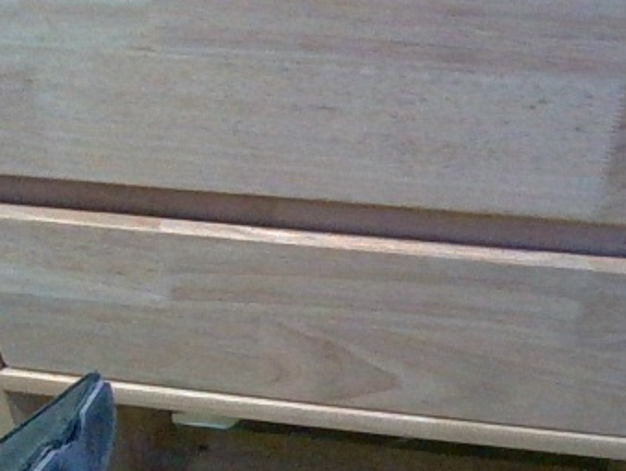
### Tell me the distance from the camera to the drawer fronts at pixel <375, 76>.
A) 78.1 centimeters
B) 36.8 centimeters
B

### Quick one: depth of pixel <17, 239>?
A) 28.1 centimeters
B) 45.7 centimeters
B

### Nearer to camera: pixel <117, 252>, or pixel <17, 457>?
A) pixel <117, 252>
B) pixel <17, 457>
B

